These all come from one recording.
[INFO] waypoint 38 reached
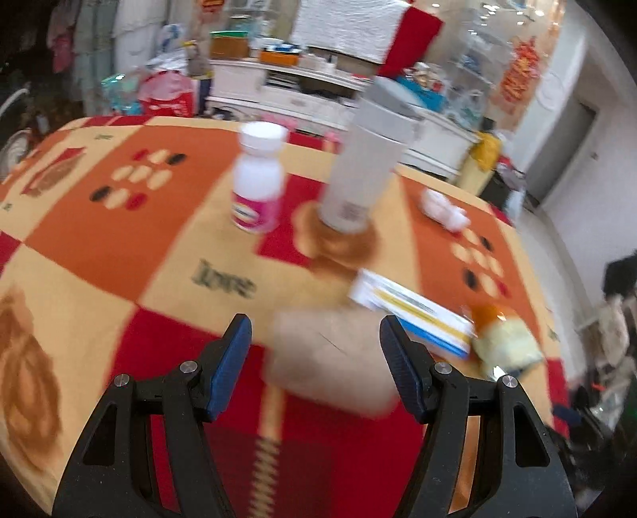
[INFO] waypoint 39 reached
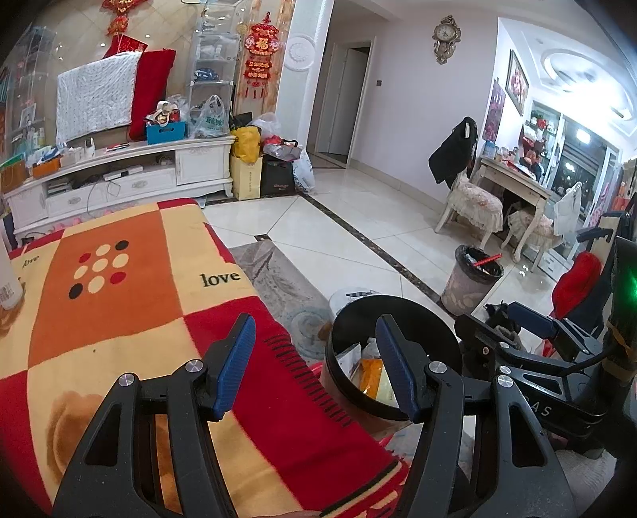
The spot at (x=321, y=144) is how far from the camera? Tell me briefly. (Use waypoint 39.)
152.1 inches from the camera.
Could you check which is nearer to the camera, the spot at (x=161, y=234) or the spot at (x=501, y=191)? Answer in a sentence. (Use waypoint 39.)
The spot at (x=161, y=234) is in front.
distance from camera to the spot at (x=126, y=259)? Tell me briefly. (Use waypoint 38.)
Roughly 7.6 inches from the viewpoint.
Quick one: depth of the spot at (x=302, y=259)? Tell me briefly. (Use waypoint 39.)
50.0 inches, roughly.
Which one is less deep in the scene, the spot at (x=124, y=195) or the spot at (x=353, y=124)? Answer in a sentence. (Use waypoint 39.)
Pretty sure it's the spot at (x=124, y=195).
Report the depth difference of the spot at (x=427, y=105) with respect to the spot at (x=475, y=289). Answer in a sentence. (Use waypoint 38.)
It's 38.0 inches farther away.
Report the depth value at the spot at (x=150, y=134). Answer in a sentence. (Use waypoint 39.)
I'd say 47.1 inches.
